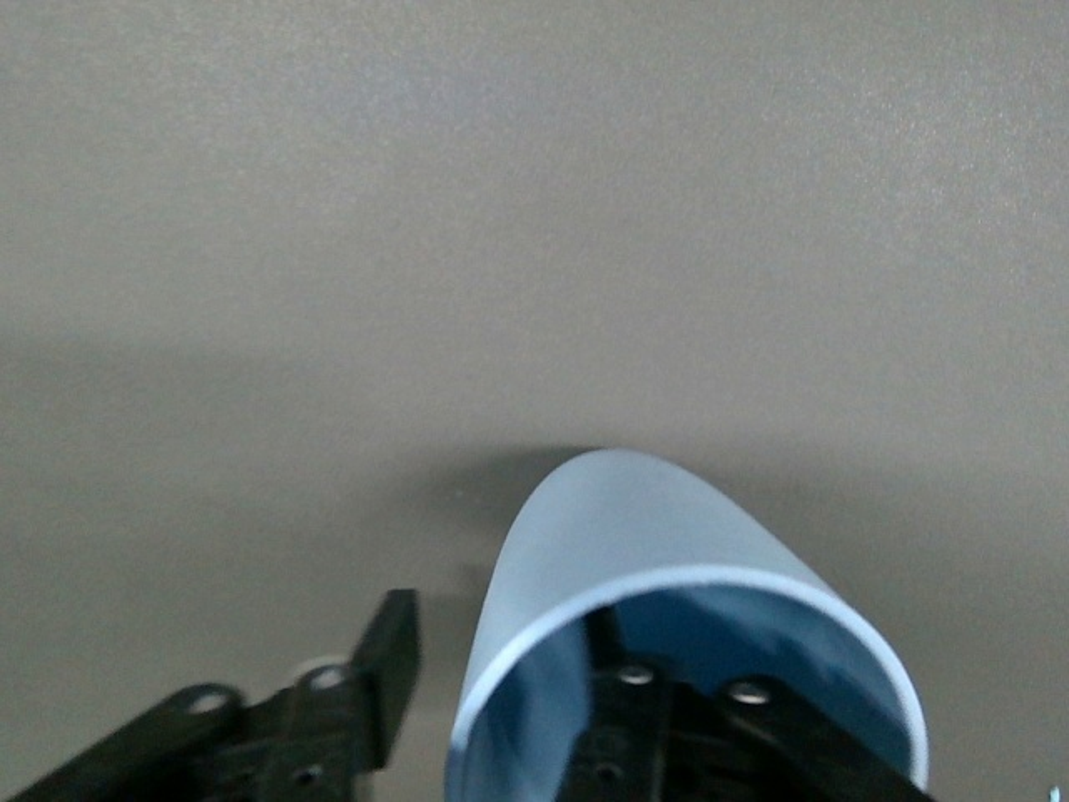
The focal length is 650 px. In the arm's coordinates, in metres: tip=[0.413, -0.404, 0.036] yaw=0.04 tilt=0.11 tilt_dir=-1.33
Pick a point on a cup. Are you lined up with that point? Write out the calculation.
Cup: pixel (620, 517)
Going straight down, the gripper lands at: (499, 653)
Gap right in the picture ~ 0.029 m
Gap up in the picture ~ 0.042 m
Picture right, in the arm's axes = (cos(yaw), sin(yaw)) = (cos(0.04), sin(0.04)) = (0.999, 0.040)
Picture up, in the arm's axes = (-sin(yaw), cos(yaw)) = (-0.040, 0.999)
Move = gap right * picture right + gap up * picture up = 0.029 * (0.999, 0.040) + 0.042 * (-0.040, 0.999) = (0.027, 0.043) m
Goal = tip + move = (0.413, -0.404) + (0.027, 0.043) = (0.440, -0.361) m
Length of the move = sqrt(0.027**2 + 0.043**2) = 0.051 m
Lined up (within 0.02 m)? 0.051 >= 0.02, so no
